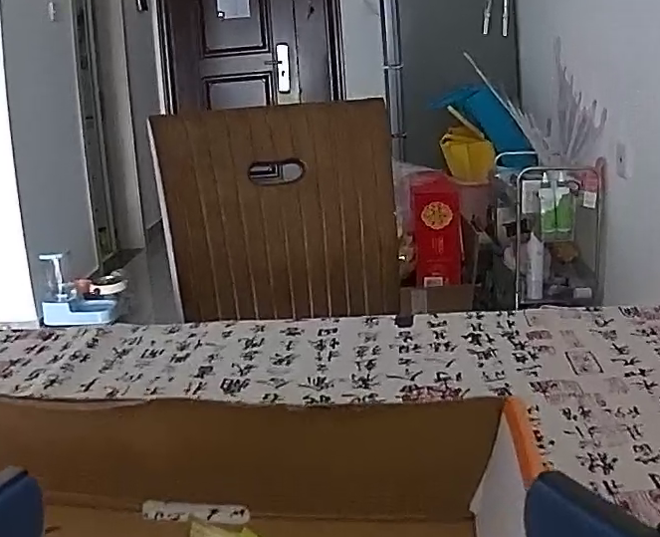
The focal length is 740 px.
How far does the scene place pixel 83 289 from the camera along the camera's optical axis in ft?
9.518

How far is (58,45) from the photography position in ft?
10.002

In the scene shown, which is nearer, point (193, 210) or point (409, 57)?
point (193, 210)

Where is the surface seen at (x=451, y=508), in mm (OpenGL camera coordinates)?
(62, -120, -356)

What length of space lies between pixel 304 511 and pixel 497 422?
0.108 meters

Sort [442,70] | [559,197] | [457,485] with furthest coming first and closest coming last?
[442,70] > [559,197] > [457,485]

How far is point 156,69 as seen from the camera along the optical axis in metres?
4.552

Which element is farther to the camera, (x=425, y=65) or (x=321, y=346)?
(x=425, y=65)

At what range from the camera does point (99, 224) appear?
360.1 centimetres

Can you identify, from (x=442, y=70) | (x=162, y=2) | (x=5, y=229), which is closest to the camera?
(x=5, y=229)

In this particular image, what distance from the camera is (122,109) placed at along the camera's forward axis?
154.97 inches

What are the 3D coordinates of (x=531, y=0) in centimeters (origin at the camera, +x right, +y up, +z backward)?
(77.1, 102.0, -262.7)

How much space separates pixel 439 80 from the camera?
296.0 centimetres

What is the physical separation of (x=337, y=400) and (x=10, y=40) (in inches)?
101.69

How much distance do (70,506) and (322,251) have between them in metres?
0.862

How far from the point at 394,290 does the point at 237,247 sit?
0.272m

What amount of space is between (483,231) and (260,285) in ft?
3.863

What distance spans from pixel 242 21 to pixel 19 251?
2509mm

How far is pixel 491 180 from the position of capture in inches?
89.30

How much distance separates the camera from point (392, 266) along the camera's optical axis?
1235 mm

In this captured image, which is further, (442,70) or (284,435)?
(442,70)

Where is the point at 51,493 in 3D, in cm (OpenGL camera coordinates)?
(-15.5, -12.5, -38.1)

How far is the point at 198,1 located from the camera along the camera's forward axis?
454.3 cm
